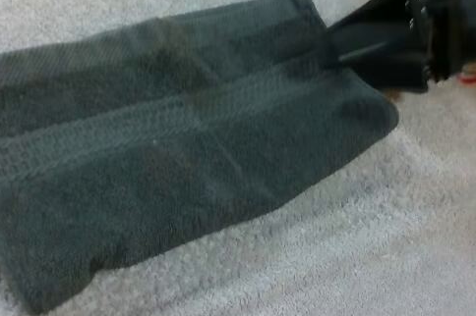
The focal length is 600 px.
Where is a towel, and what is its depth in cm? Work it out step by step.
Location: (162, 175)
Endpoints: (122, 27), (214, 231)
Size in pixels = sqrt((214 - 122)^2 + (231 - 27)^2) = 224 px
True size ≈ 14.5 cm
Depth = focal length * true size / size in pixels = 600 * 14.5 / 224 = 38.8 cm
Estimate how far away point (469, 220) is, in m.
0.497
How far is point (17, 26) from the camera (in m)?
0.355
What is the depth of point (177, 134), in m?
0.385
